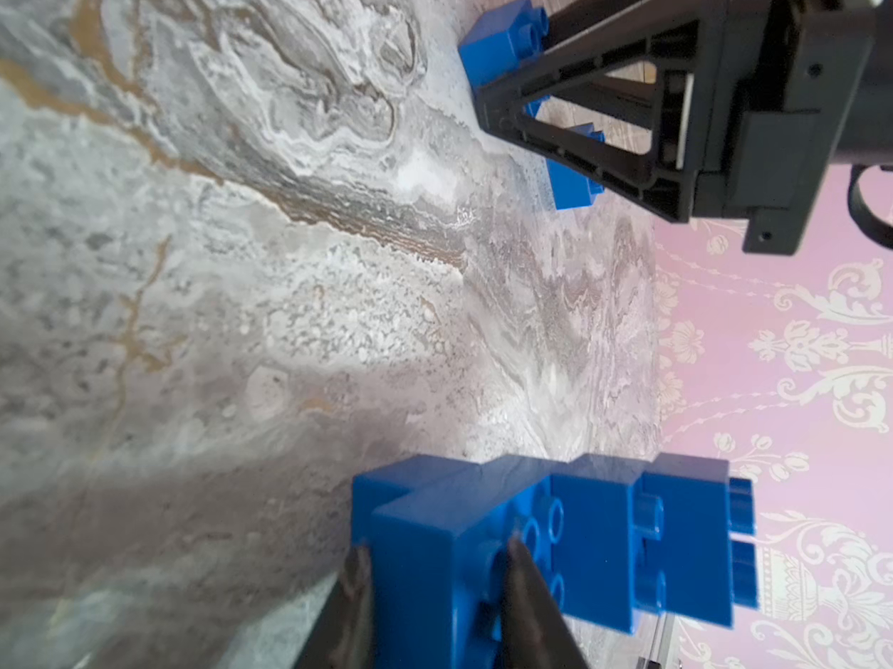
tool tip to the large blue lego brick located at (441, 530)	1.5 cm
